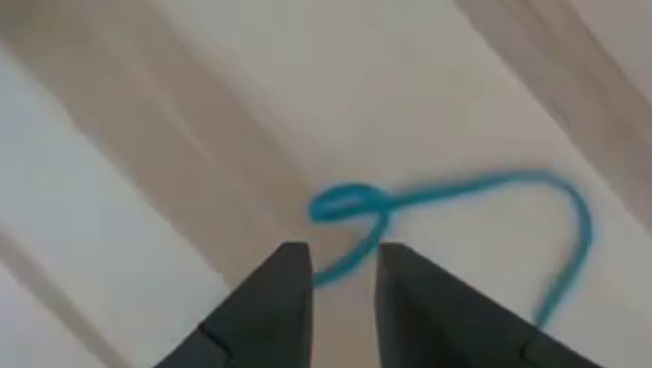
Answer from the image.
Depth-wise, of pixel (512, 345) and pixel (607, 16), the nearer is pixel (512, 345).
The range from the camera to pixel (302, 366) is 3.0 inches.
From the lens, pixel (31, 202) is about 7.2 inches away.
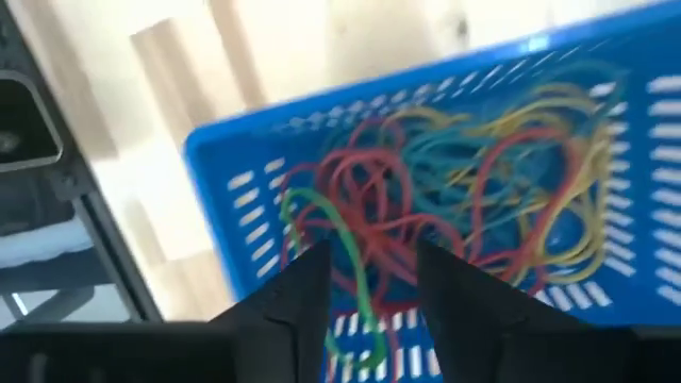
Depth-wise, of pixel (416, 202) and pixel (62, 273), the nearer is pixel (416, 202).
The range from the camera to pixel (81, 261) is 21.0 inches.
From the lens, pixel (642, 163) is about 4.5 inches away.
